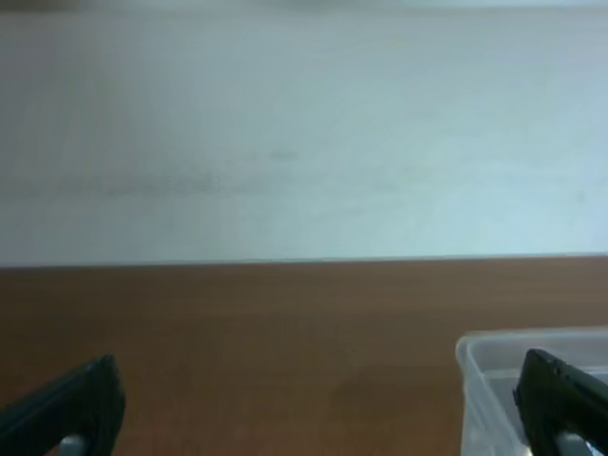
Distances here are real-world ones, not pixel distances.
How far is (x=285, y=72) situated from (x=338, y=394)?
40.7 centimetres

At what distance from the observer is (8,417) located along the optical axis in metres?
0.068

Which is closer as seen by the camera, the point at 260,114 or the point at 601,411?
the point at 601,411

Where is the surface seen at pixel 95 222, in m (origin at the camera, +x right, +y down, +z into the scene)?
(-0.312, -0.009, 0.631)

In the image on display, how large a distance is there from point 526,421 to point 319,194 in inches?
20.85

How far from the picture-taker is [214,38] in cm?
54.4

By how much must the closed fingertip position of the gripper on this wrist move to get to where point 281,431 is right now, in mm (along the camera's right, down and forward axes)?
(-22, 137, 251)

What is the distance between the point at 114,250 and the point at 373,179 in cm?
40.9

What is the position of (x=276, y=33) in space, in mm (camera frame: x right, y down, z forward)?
(-35, -255, 540)

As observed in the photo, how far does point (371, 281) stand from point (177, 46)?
1.356ft

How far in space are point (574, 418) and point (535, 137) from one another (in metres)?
0.603

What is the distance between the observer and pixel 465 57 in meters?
0.544

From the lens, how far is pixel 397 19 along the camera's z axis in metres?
0.531

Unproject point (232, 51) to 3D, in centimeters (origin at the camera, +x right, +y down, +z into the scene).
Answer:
(-9.4, -23.4, 54.8)

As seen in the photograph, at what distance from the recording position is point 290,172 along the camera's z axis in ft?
1.965

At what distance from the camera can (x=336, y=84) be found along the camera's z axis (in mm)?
558

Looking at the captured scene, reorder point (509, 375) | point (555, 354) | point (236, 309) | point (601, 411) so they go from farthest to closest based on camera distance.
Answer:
1. point (236, 309)
2. point (555, 354)
3. point (509, 375)
4. point (601, 411)

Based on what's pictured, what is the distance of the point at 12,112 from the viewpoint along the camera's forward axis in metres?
0.580

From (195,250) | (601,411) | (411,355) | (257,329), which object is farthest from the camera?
(195,250)

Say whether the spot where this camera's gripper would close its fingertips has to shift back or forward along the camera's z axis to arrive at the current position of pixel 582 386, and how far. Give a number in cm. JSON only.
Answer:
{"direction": "back", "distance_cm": 2.4}

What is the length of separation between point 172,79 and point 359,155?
27.4 centimetres

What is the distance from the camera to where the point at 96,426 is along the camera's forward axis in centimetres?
8.6

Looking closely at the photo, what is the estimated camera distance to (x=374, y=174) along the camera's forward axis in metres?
0.598

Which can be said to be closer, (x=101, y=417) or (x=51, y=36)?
(x=101, y=417)

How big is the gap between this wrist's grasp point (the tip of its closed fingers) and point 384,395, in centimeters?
31.7

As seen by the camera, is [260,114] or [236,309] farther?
[260,114]

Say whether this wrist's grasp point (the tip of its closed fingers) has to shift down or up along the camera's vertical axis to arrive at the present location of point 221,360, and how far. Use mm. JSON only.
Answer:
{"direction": "down", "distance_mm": 105}
